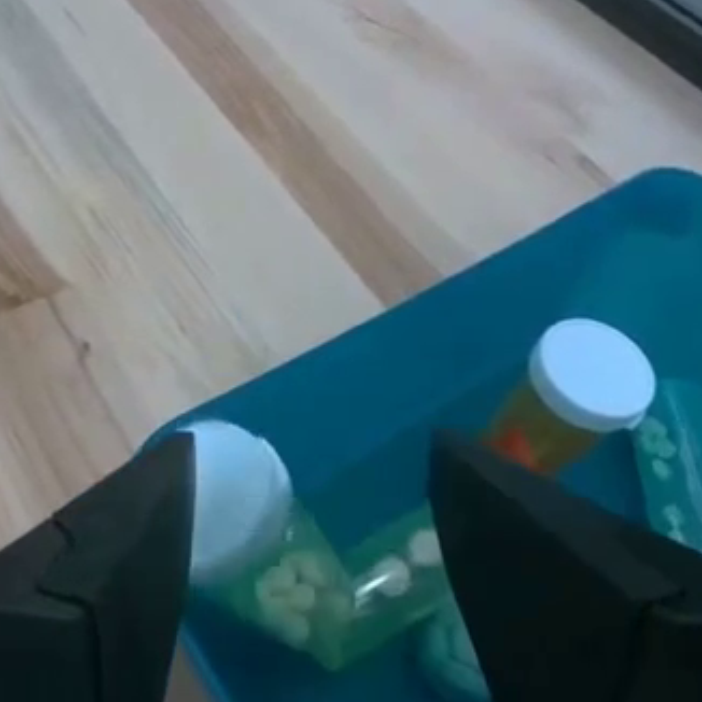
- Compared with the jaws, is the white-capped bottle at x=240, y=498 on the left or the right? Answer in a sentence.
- Relative to my fingers, the white-capped bottle at x=240, y=498 is on my left.
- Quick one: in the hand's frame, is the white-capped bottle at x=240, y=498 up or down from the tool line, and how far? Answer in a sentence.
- The gripper's vertical error to the white-capped bottle at x=240, y=498, expressed in its own frame, is 0.010 meters down.
